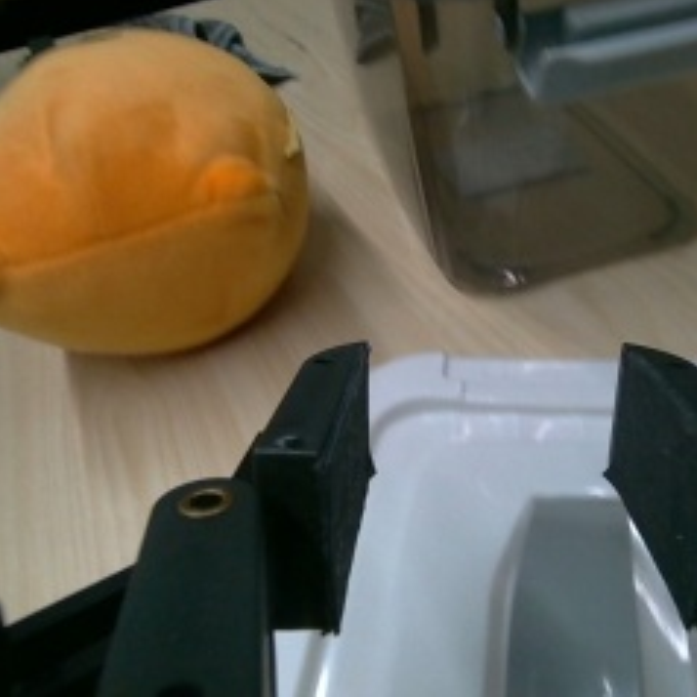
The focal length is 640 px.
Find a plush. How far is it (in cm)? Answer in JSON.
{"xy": [121, 209], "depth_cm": 19.5}
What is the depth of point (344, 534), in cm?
8.0
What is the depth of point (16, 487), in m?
0.217
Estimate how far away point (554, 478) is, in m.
0.186
